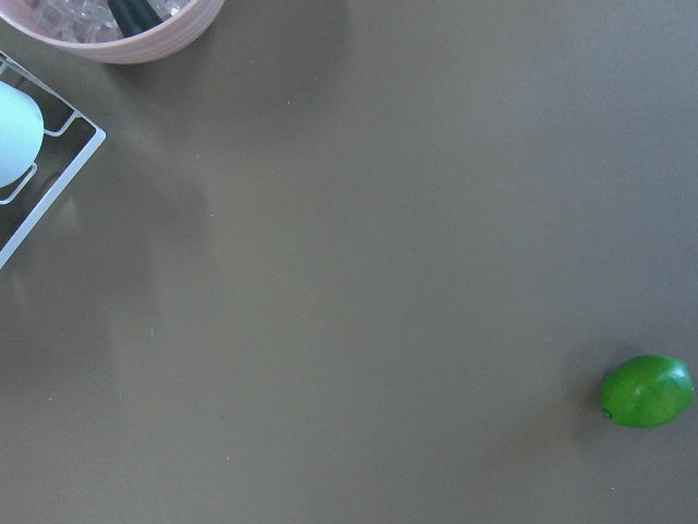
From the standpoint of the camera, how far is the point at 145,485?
1.376 feet

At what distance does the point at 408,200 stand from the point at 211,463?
27.4 centimetres

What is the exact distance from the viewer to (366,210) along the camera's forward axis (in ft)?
1.407

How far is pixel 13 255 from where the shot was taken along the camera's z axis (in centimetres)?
42.9

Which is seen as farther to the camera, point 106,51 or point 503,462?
point 503,462

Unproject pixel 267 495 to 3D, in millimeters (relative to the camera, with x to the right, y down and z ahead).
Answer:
(-67, 190, 418)

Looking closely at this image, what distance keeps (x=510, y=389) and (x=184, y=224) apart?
30.6 centimetres

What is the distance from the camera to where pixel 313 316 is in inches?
16.72

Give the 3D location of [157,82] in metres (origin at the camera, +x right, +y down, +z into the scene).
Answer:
(-0.165, -0.157, 0.436)

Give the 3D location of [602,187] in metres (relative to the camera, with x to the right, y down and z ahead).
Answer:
(0.214, -0.066, 0.428)

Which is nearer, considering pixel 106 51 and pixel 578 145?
pixel 106 51

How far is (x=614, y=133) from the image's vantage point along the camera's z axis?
1.411 feet

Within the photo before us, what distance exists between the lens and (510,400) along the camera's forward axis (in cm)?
42.0

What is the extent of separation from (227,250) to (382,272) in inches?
5.19

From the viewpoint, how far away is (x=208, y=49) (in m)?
0.437

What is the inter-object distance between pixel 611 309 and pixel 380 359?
0.648ft

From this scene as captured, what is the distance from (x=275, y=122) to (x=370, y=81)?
0.290ft

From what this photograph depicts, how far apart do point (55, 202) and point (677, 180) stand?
1.733ft

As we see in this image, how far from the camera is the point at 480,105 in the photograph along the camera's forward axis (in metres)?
0.432

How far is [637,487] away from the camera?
41.5 cm

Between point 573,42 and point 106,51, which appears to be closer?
point 106,51
